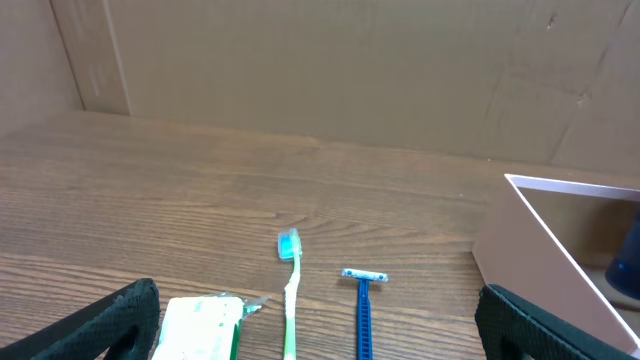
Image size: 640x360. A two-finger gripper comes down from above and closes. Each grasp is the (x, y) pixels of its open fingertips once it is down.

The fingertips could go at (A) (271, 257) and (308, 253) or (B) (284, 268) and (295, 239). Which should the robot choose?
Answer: A

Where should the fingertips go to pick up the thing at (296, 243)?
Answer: [[268, 254], [310, 251]]

